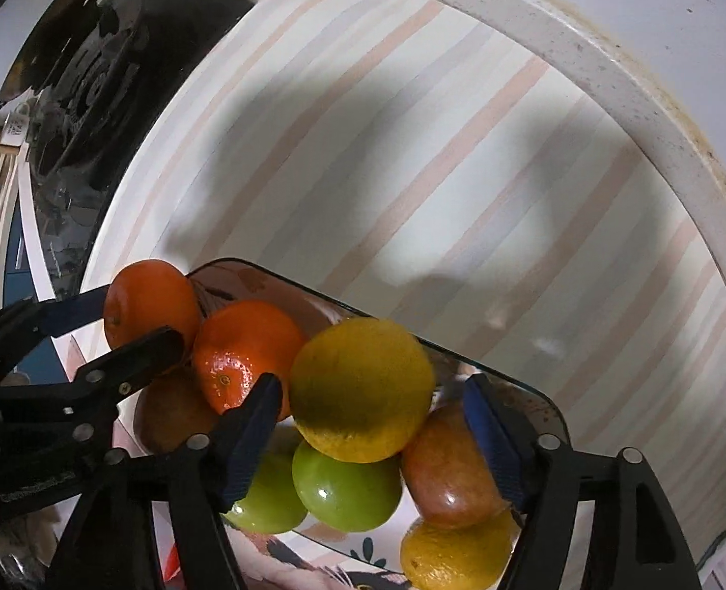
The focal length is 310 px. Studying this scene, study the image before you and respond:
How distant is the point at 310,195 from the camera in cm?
16.4

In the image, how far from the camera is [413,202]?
0.499 feet

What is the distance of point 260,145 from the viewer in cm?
17.0

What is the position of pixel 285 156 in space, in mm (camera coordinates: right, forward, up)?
(-45, 167, 81)

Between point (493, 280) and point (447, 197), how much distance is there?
0.05 m

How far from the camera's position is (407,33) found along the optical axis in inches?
5.67

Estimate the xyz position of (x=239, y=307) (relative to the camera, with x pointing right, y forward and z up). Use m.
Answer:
(-0.056, 0.136, -0.006)

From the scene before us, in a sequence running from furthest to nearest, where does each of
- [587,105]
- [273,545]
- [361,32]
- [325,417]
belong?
[273,545]
[361,32]
[587,105]
[325,417]

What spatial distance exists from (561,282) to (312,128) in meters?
0.16

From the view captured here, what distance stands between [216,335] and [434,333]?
0.10 meters

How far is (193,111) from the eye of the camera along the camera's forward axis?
0.18 meters

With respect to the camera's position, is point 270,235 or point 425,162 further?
point 270,235

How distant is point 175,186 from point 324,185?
0.388 ft

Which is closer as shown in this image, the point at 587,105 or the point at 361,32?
the point at 587,105

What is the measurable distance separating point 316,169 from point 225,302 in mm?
87

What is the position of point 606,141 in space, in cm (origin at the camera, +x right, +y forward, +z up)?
(13.7, 12.2, 8.8)

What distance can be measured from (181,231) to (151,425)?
12.7cm

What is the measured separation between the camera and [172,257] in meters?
0.19

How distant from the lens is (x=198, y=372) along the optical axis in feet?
0.42

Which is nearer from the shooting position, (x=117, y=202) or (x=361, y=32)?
(x=361, y=32)

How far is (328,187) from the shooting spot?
16.2 cm

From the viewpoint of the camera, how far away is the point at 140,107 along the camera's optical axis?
19.6cm

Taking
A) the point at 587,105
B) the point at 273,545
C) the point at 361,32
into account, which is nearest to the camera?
the point at 587,105
